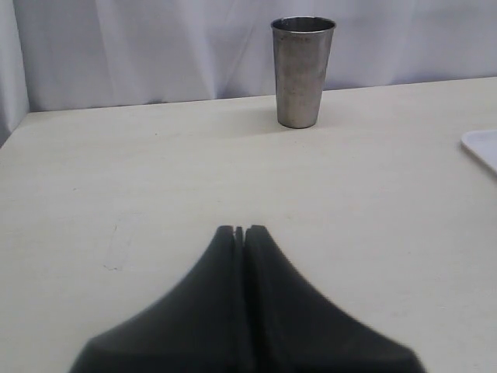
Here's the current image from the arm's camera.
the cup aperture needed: 7.2 cm
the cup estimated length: 15.9 cm
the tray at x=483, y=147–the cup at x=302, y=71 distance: 26.0 cm
